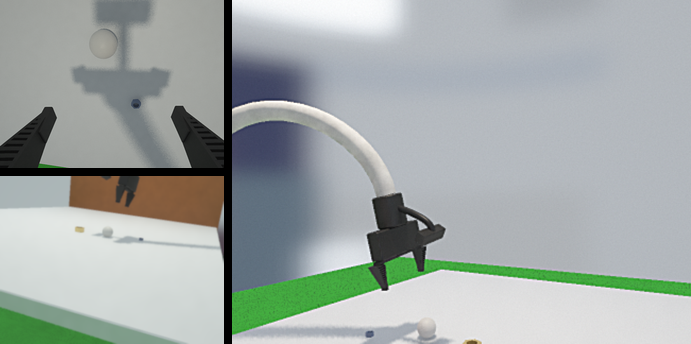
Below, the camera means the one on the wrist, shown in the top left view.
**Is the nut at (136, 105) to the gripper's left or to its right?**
right

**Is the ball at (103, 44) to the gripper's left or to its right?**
left

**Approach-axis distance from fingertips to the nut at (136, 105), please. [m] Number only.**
0.099

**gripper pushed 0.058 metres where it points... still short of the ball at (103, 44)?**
Yes.

